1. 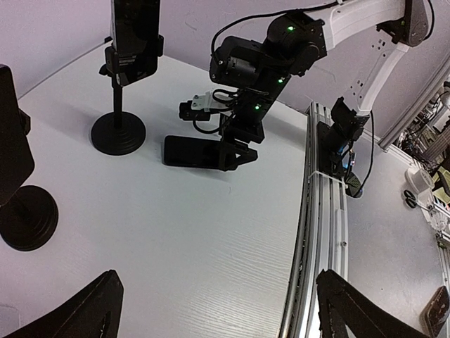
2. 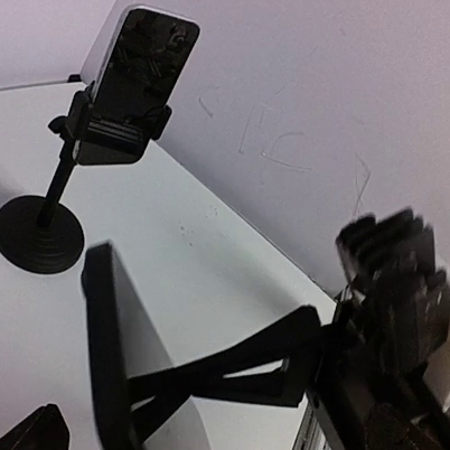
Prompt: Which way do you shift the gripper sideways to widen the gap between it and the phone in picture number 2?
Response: right

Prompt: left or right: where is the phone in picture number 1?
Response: left

